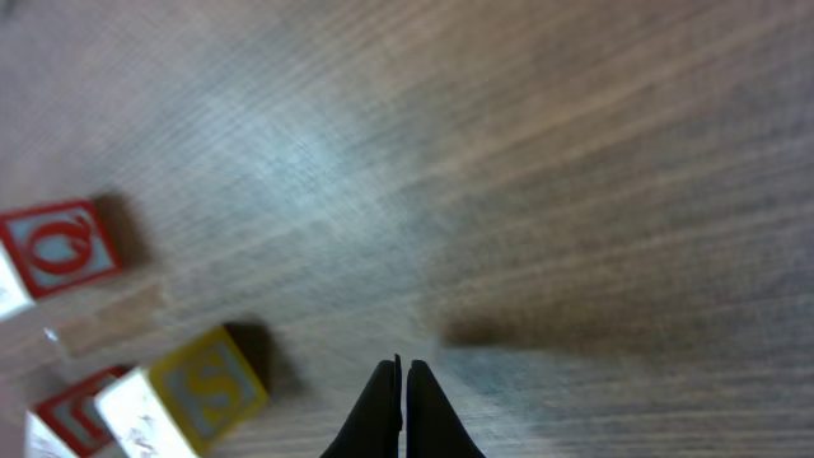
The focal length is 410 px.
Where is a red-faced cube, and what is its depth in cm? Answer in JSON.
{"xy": [57, 248], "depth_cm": 13.3}
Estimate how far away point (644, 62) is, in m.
0.075
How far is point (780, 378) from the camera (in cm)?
7.9
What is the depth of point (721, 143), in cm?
7.3
